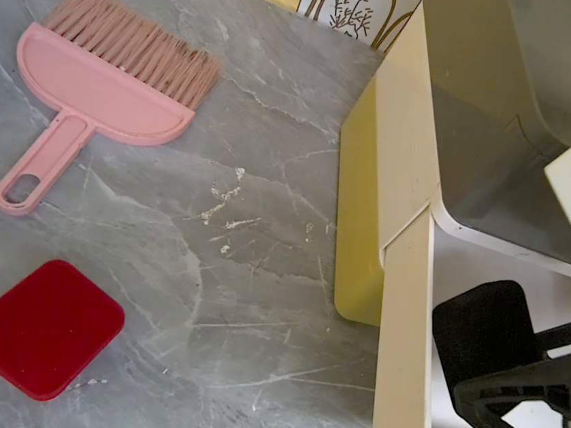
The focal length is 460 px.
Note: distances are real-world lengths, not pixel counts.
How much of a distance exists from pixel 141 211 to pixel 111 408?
0.126m

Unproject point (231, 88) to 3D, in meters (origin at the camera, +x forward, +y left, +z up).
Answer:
(0.438, 0.044, 0.105)

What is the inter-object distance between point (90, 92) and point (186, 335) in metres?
0.185

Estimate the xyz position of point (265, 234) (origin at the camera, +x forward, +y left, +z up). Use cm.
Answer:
(37.4, 1.3, -1.6)

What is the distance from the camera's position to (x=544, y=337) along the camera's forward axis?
0.213m

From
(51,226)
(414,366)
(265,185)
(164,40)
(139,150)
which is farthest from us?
(164,40)

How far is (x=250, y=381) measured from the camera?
0.312 meters

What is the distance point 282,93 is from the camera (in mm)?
457

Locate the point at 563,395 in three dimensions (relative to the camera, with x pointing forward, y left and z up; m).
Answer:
(0.148, -0.102, -0.062)

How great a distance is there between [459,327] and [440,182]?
82mm

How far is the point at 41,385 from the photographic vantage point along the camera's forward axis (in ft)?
0.853

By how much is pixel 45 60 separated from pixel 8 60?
0.075ft

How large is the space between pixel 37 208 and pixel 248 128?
6.76 inches

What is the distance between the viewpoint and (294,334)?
0.339 m

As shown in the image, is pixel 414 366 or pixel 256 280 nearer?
pixel 414 366

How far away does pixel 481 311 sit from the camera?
215 millimetres

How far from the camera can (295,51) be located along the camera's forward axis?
1.633 feet

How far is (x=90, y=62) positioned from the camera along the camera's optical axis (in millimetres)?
384

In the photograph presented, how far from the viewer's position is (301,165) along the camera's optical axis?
42.3 centimetres

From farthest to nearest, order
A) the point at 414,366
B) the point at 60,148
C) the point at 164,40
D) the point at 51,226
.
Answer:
the point at 164,40 > the point at 60,148 > the point at 51,226 > the point at 414,366

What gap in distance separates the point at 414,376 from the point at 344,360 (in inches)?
5.01

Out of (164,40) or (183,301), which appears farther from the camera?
(164,40)

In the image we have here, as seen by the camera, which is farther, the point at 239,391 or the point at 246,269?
the point at 246,269
